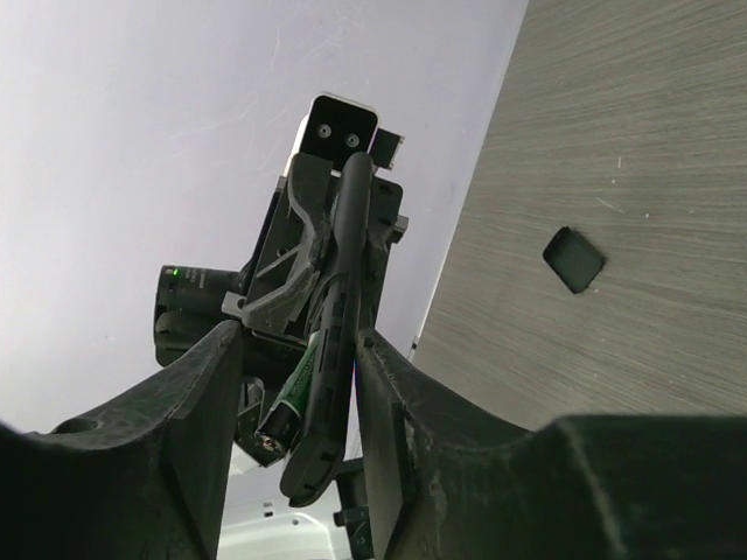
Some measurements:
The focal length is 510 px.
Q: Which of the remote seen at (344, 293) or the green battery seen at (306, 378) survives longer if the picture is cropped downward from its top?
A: the green battery
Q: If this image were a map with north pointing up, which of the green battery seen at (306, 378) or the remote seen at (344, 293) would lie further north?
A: the remote
